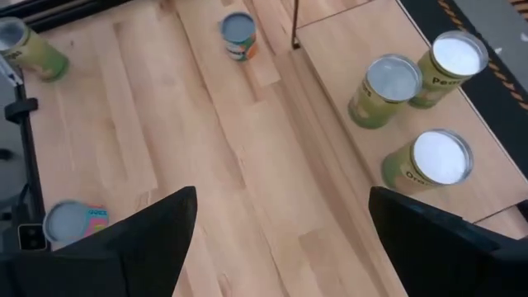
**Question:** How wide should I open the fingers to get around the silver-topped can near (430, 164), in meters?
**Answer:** 0.063m

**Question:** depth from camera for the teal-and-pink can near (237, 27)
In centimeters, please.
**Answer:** 48.1cm

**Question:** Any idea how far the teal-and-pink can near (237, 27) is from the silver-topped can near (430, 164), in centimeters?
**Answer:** 37.7cm

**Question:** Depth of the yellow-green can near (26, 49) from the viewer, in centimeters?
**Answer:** 45.2cm

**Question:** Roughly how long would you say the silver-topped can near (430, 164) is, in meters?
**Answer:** 0.114m

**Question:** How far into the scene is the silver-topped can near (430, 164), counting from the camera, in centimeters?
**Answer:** 30.6cm

